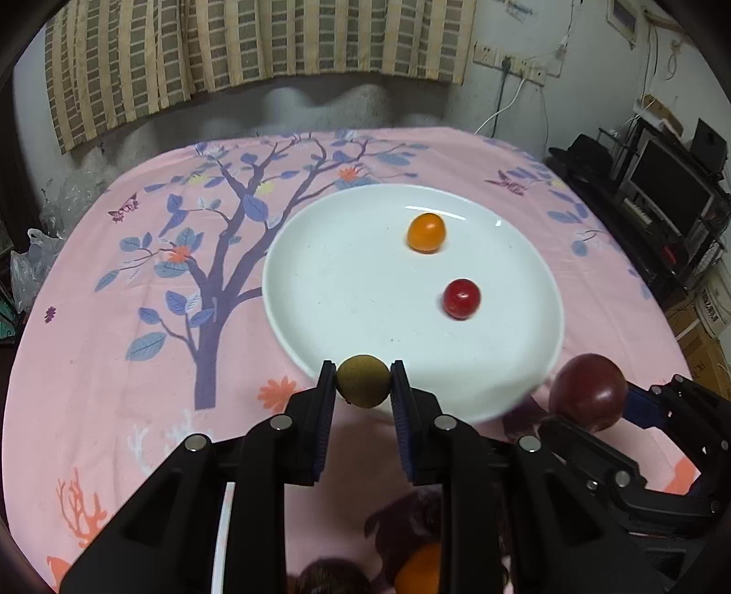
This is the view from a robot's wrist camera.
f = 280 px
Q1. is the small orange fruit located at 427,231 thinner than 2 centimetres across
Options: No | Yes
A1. No

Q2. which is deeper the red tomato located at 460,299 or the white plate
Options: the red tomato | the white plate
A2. the white plate

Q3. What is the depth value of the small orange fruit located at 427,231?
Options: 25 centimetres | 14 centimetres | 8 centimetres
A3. 25 centimetres

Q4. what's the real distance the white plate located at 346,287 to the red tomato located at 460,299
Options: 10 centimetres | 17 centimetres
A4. 10 centimetres

